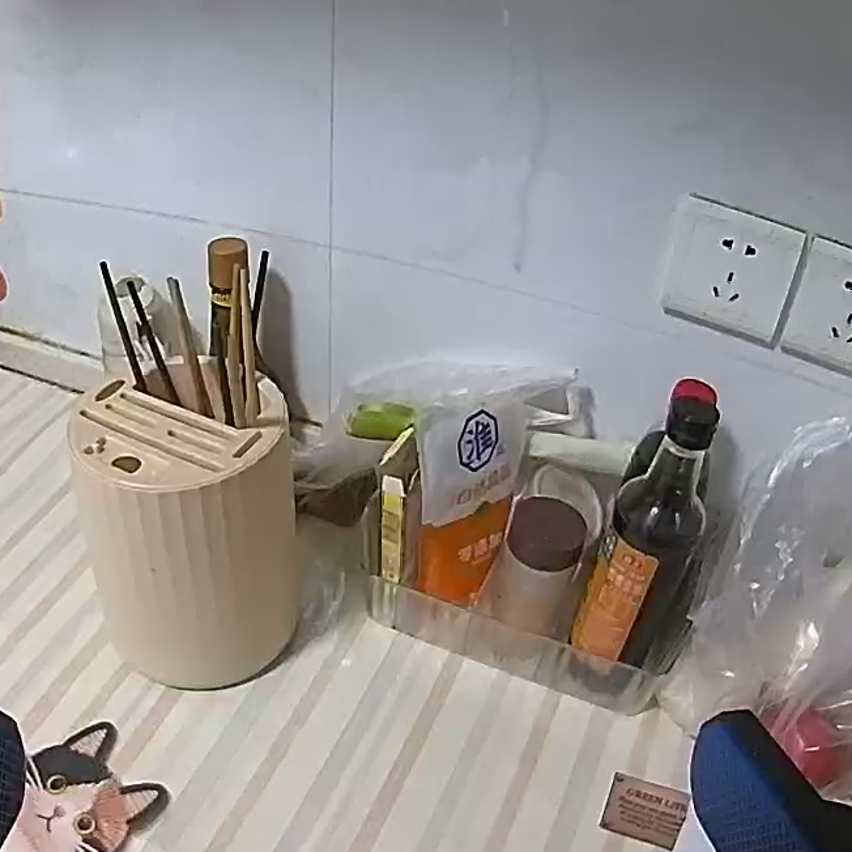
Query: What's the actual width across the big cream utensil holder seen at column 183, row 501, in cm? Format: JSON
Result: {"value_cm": 14.2}
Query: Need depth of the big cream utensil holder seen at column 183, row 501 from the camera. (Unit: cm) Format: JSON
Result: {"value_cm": 47.0}
